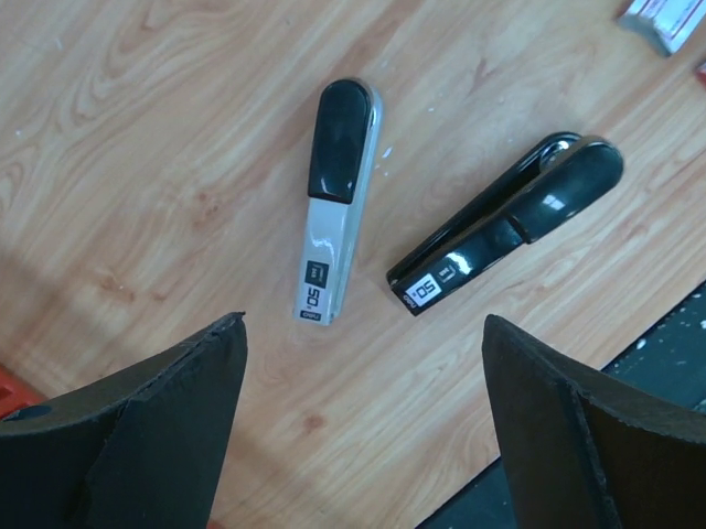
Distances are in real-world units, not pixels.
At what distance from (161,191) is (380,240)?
0.490ft

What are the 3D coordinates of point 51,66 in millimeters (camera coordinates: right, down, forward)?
(-193, -127, 309)

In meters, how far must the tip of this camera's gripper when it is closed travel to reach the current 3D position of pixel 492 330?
0.04

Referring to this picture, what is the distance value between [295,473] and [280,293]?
5.51 inches

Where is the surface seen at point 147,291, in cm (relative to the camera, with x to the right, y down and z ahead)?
(-14.3, 1.9, 33.6)

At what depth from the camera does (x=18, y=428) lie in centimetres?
6.4

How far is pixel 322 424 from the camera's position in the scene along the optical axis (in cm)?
34.8

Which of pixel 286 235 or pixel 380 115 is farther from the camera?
pixel 286 235

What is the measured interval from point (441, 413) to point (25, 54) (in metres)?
0.37

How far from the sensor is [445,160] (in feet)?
1.00

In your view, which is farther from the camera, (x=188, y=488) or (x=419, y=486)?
(x=419, y=486)

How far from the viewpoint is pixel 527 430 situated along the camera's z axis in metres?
0.11

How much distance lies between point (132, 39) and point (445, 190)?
22.0 cm

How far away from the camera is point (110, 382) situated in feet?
0.30

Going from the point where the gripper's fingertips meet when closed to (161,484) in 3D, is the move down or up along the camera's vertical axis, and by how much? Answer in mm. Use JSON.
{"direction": "down", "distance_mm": 22}

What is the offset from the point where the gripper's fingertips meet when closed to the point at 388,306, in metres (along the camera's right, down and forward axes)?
(0.022, 0.010, 0.178)

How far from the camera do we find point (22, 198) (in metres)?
0.33

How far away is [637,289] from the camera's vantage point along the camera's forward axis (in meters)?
0.32

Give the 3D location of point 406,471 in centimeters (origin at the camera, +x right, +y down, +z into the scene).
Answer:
(4.0, 15.4, 35.2)

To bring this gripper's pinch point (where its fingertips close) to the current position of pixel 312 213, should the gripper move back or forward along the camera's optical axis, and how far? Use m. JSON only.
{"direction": "forward", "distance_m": 0.121}

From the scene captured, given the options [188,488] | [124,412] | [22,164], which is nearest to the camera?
[124,412]

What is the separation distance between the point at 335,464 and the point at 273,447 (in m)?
0.05

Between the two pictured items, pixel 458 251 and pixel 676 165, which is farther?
pixel 676 165

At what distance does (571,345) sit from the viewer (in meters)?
0.33

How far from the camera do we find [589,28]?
28.5 centimetres

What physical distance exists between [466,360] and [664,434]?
0.28m

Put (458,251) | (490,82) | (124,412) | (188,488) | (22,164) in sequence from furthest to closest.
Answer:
(22,164) > (490,82) > (458,251) > (188,488) > (124,412)
